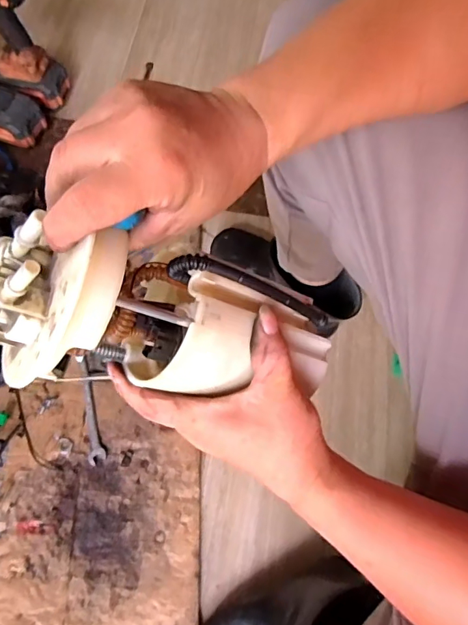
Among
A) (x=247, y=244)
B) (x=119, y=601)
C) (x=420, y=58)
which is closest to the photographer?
(x=420, y=58)

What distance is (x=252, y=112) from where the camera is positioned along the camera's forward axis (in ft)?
0.859

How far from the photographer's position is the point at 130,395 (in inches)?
12.69

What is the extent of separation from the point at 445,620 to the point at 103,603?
0.504 meters

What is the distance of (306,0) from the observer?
1.181ft

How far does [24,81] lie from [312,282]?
2.202 feet

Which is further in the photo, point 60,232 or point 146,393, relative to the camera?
point 146,393

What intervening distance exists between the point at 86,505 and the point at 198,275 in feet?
1.741

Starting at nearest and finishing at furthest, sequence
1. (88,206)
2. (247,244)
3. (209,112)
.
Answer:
(88,206), (209,112), (247,244)

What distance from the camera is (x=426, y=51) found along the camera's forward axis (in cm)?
27.4

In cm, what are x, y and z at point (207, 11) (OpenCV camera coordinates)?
(-6.6, -75.9, 113.9)

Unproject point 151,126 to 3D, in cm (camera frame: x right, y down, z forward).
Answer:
(-3.9, -8.8, 21.7)

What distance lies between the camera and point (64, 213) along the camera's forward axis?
220 mm

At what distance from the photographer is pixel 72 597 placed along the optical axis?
0.658m

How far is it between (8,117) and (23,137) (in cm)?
3.9

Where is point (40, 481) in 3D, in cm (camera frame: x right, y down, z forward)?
(-27.7, 23.9, 69.8)

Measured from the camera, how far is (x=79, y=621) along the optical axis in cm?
64.8

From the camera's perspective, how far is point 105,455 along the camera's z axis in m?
0.711

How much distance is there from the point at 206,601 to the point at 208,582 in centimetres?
2.0

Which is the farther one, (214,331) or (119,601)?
(119,601)

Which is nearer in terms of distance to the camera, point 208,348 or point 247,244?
point 208,348

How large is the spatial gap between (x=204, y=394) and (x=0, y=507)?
523 millimetres

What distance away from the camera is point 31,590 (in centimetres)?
65.9
